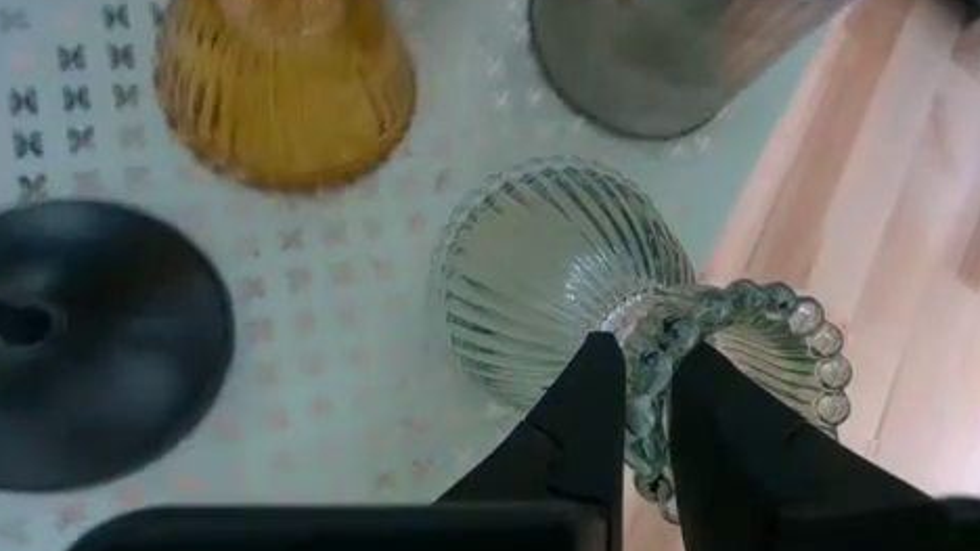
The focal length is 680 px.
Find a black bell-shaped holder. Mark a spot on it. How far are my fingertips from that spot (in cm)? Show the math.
Where the fingertips would meet: at (647, 372), depth: about 11.0 cm
Black bell-shaped holder: at (74, 327), depth: about 15.1 cm
Ahead = object depth - fingertip depth = 15.1 - 11.0 = 4.1 cm
Right of the fingertips: about -12.5 cm
Down from the fingertips: about -0.2 cm
Distance = sqrt(ahead^2 + right^2 + down^2) = sqrt(4.1^2 + (-12.5)^2 + (-0.2)^2) = 13.2 cm
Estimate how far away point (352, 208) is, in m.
0.193
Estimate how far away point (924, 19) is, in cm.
51.4
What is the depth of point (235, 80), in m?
0.162
